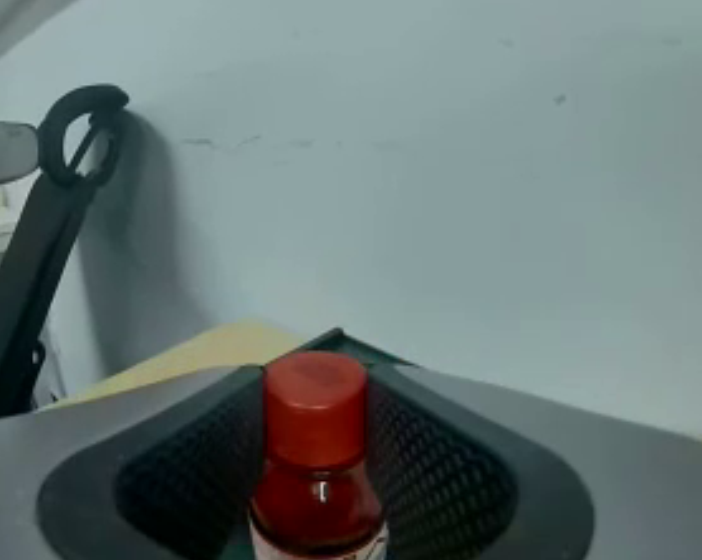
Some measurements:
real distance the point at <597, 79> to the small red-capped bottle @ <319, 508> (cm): 34.5
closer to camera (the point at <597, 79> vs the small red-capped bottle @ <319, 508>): small red-capped bottle @ <319, 508>
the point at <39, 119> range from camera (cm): 78.3
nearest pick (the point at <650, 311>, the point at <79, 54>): point at <650, 311>
